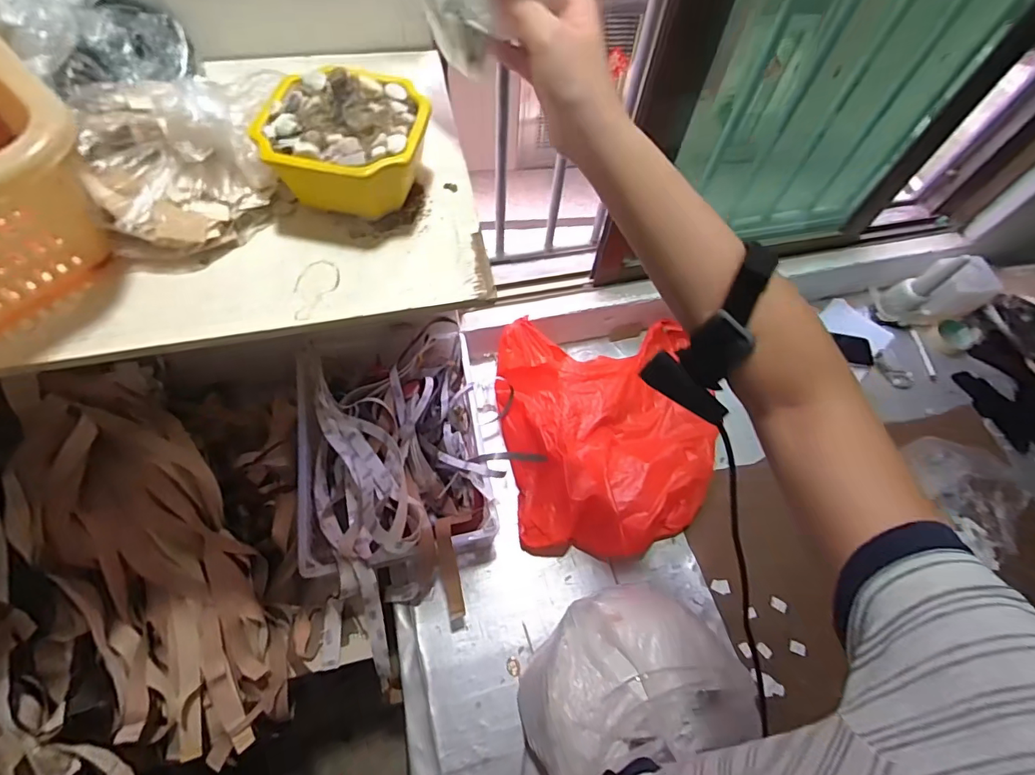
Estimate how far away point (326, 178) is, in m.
0.30
